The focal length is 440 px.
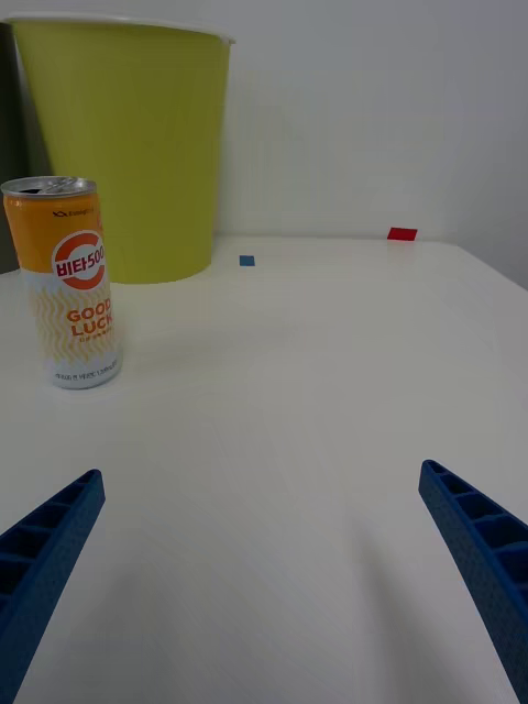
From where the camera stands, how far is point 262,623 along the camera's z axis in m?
0.17

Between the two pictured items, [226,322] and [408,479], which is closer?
[408,479]

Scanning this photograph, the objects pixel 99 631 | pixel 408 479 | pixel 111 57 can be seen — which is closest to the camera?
pixel 99 631

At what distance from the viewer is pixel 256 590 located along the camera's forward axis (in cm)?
18.6

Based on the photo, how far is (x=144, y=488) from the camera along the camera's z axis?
0.23m

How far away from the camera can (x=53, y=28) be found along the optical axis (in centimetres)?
33.2

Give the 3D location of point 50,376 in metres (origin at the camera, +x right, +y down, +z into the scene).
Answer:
(-0.146, 0.015, 0.299)

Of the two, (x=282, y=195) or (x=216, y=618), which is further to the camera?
(x=282, y=195)

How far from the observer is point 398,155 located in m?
0.59

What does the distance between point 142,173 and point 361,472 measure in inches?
12.95

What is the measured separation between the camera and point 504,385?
1.095 ft

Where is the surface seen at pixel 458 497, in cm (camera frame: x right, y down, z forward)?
(5.7, 4.1, 12.2)

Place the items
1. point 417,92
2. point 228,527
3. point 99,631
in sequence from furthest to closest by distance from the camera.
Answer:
point 417,92 > point 228,527 > point 99,631

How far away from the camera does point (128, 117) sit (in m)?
0.37

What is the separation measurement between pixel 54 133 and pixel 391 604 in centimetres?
44.8

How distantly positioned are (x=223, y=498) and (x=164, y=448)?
0.05 metres

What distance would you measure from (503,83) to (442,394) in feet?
1.56

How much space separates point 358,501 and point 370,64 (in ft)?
1.76

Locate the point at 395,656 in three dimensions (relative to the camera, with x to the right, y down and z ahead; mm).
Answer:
(53, 117, 166)

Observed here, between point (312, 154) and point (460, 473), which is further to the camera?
point (312, 154)

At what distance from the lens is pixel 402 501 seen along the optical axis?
23.1cm

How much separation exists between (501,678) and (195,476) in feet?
0.52

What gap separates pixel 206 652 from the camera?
0.16 meters
